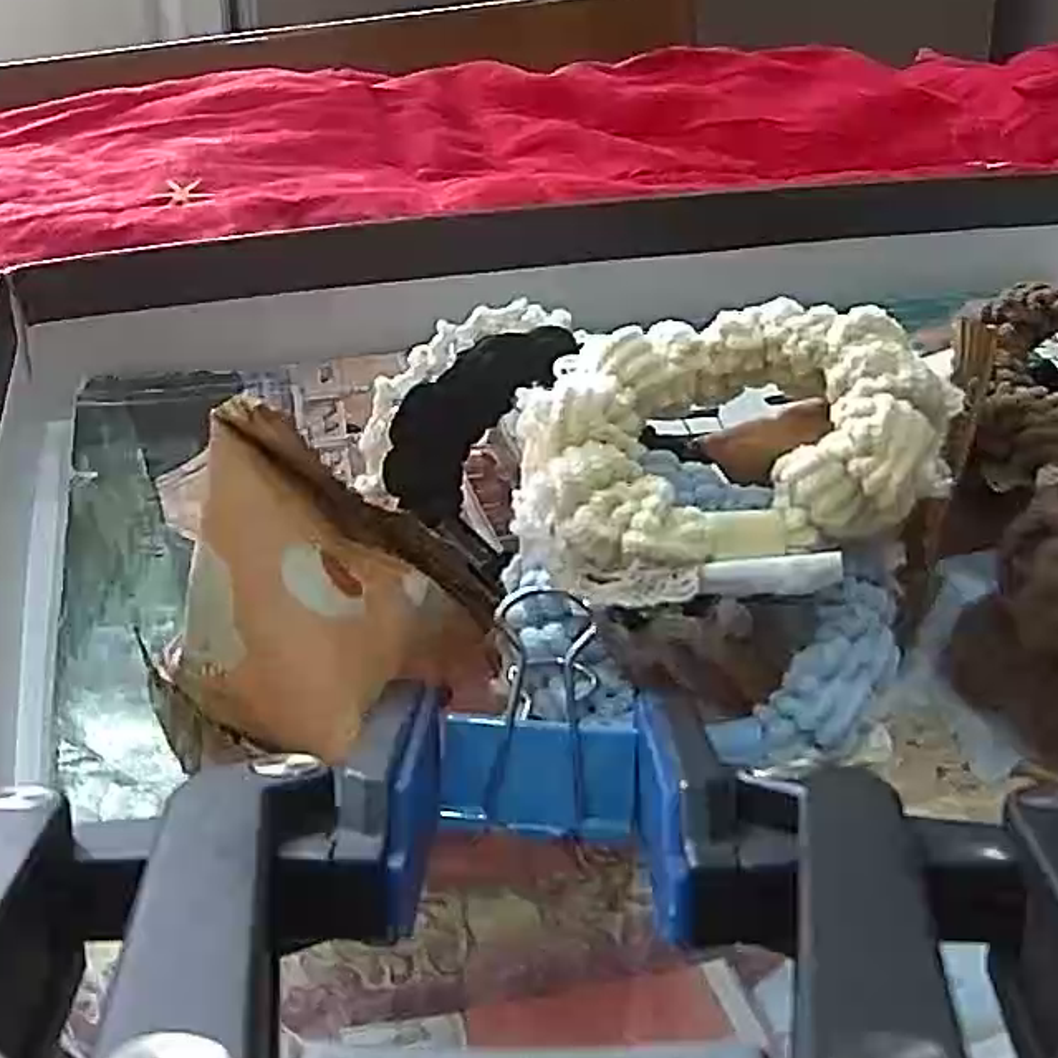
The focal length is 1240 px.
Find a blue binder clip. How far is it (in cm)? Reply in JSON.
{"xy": [543, 767], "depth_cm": 13.1}
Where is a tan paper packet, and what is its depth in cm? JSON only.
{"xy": [308, 598], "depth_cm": 16.8}
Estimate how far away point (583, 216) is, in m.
0.286
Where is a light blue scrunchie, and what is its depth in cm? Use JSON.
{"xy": [813, 656], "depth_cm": 17.9}
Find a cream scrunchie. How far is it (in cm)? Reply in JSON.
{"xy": [764, 424], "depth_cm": 19.4}
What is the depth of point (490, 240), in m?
0.282
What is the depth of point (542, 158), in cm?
41.0
